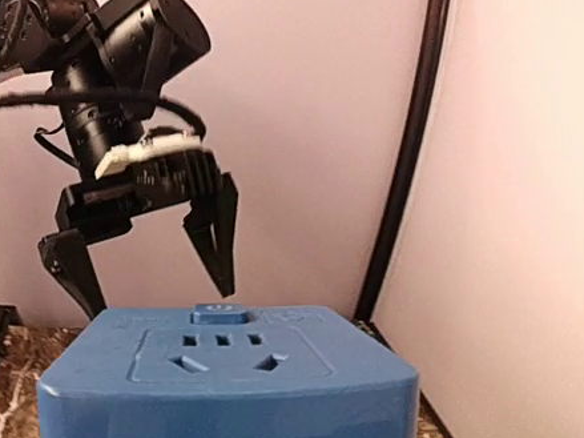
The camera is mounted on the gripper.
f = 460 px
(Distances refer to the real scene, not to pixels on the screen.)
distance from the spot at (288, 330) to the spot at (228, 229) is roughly 23.9 cm
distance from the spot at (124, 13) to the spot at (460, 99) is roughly 62.1 cm
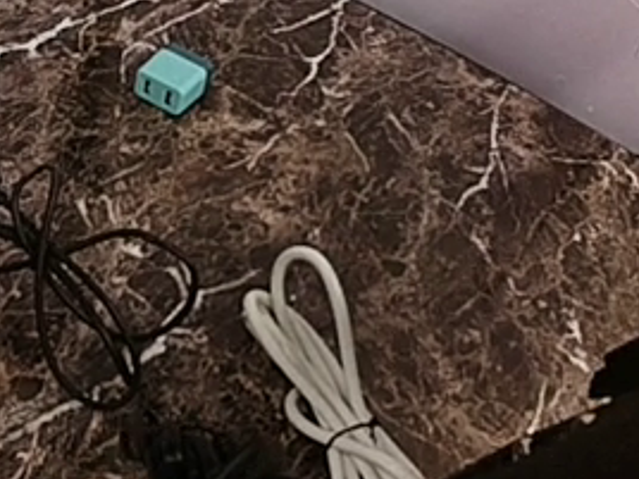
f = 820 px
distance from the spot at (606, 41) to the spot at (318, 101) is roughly 31.8 cm
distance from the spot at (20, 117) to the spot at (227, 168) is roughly 14.7 cm
